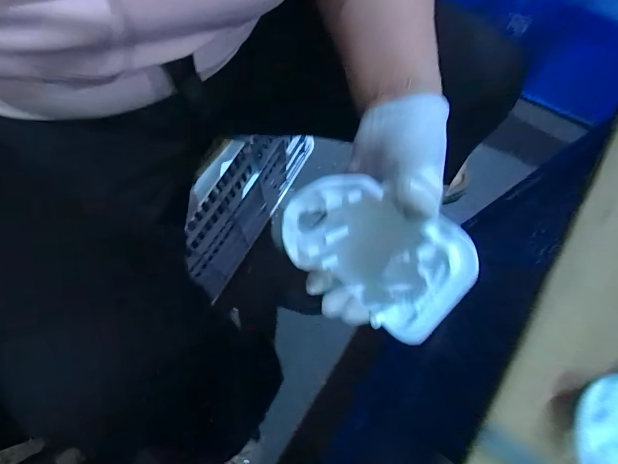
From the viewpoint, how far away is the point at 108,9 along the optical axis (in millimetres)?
187

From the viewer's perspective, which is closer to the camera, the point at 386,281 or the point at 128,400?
the point at 386,281

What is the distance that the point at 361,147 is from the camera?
0.814 ft

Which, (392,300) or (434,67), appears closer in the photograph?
(392,300)

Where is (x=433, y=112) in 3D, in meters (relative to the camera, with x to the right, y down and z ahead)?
(0.086, -0.082, 0.235)

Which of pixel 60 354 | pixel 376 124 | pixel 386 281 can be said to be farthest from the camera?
pixel 60 354

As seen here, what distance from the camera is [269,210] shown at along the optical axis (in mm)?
738

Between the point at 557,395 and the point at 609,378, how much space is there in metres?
0.03

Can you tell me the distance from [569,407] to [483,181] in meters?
0.58

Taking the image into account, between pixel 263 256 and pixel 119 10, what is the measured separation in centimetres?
58.3

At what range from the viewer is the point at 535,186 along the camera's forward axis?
1.494 ft

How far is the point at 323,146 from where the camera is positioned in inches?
30.23

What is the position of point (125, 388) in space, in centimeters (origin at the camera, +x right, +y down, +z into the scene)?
(-34.6, 29.5, 64.4)

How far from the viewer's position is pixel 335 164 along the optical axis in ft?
2.38

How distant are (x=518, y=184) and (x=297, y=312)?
1.560 feet

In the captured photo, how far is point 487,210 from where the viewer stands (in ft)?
2.00

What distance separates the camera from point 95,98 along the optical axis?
0.912 feet

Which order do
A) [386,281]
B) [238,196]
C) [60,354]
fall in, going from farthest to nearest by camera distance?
1. [60,354]
2. [238,196]
3. [386,281]

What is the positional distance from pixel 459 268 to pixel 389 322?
69 millimetres

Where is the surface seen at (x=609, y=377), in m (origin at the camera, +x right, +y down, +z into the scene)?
(0.155, 0.075, 0.176)

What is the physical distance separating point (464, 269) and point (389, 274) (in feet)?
0.15

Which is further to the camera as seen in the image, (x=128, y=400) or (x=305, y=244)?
(x=128, y=400)

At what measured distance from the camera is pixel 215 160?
46.3 cm
